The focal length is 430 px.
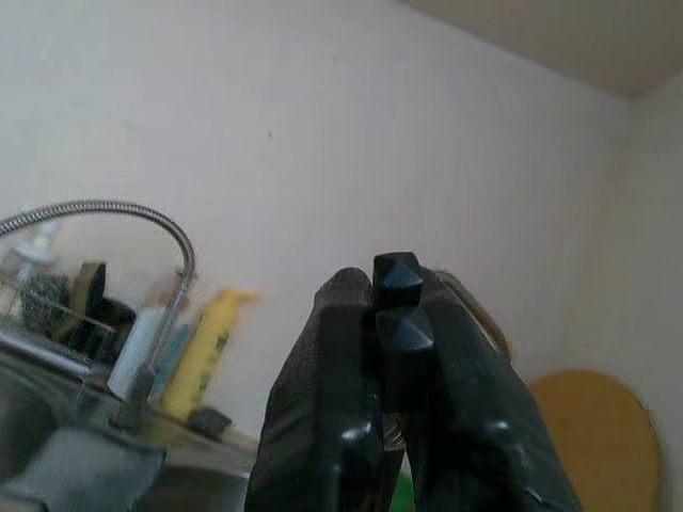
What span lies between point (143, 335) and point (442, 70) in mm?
702

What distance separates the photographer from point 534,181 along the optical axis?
0.819 metres

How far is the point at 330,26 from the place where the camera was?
0.828 metres

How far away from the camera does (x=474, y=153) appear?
32.12 inches

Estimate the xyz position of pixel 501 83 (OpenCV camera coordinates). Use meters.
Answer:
(0.312, -0.323, 0.842)

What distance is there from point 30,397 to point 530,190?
0.845 meters

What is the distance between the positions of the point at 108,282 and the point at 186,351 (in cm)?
17.1

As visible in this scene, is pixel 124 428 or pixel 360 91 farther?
pixel 360 91

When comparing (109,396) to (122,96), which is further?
(122,96)

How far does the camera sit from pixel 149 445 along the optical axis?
488 millimetres

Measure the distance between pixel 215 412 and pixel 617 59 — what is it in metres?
0.957

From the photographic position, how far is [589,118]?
0.846 m

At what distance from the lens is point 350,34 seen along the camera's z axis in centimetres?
82.9

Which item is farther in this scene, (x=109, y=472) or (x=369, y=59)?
(x=369, y=59)

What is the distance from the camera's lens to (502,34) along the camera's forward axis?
0.854 meters

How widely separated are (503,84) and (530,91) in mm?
57

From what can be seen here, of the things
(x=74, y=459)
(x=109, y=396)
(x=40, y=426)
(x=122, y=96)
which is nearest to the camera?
(x=74, y=459)

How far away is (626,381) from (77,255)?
2.544 ft

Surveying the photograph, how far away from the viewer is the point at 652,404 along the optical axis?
47.0 cm

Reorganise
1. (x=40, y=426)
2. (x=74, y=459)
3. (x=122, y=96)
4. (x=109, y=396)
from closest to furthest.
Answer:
1. (x=74, y=459)
2. (x=40, y=426)
3. (x=109, y=396)
4. (x=122, y=96)

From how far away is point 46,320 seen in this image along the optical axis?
583mm

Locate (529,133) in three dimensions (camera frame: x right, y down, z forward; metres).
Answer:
(0.364, -0.223, 0.832)

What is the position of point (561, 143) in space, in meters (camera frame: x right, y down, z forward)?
(0.428, -0.205, 0.835)
